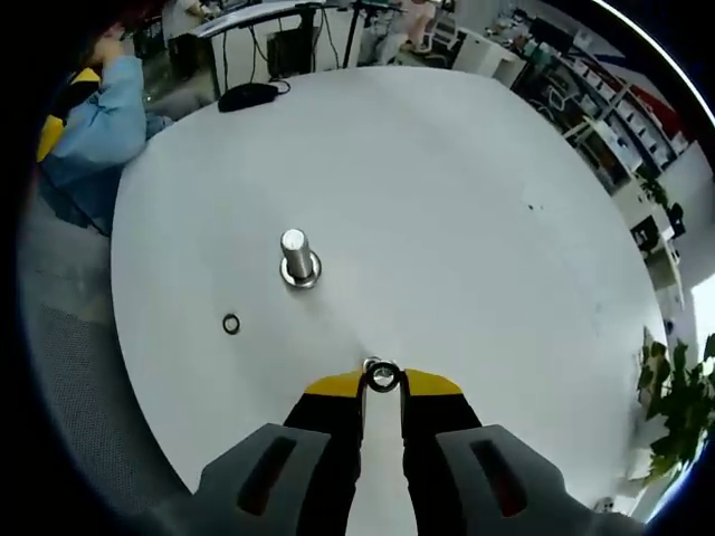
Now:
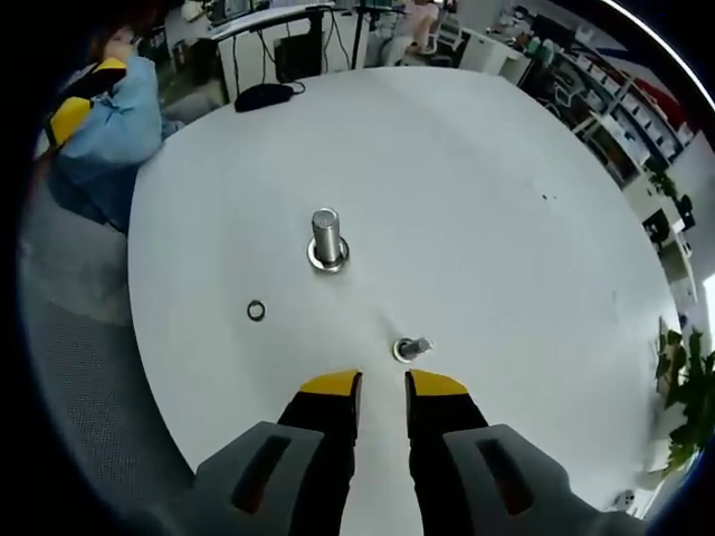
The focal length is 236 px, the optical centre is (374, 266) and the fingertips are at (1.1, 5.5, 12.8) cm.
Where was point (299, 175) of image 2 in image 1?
[278, 183]
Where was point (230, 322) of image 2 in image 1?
[206, 334]
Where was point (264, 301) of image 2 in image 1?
[239, 315]
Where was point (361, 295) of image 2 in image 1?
[333, 311]
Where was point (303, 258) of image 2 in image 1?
[276, 273]
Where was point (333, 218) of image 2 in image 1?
[302, 240]
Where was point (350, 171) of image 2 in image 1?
[329, 179]
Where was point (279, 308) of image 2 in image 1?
[254, 323]
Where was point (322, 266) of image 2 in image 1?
[294, 282]
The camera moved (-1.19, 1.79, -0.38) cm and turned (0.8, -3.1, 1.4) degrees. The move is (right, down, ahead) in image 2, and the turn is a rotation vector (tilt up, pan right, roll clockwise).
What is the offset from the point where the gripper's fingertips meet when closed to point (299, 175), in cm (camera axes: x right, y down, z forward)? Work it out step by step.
Same point in image 1: (278, 183)
Lens distortion: small
With the camera's turn undone = (278, 183) rotated by (-0.8, 3.1, -1.4) degrees = (291, 190)
Parallax in y = 190 - 175 = 15 px
Pixels from centre = 190 - 266 = -76 px
Depth = (focal length * move down - pixels from centre * move ahead) / parallax = (236 * 1.79 - (-76) * (-0.38)) / 15 = (422.44 - 28.88) / 15 = 393.56 / 15 = 26.2 cm
Right of the camera: about -9.1 cm
Down from the camera: about -11.0 cm
Offset = (right, down, depth) - fingertips = (-9.1, -11.0, 26.2) - (1.1, 5.5, 12.8) = (-10.2, -16.5, 13.4) cm
Between the fingers? no
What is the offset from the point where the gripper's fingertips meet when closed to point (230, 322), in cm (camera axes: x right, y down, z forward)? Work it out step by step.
Same point in image 1: (206, 334)
Lens distortion: too large to triangulate
Depth by eye: about 18.0 cm
Right of the camera: about -13.0 cm
Down from the camera: about 5.0 cm
Offset = (right, down, depth) - fingertips = (-13.0, 5.0, 18.0) - (1.1, 5.5, 12.8) = (-14.1, -0.5, 5.2) cm
Between the fingers? no
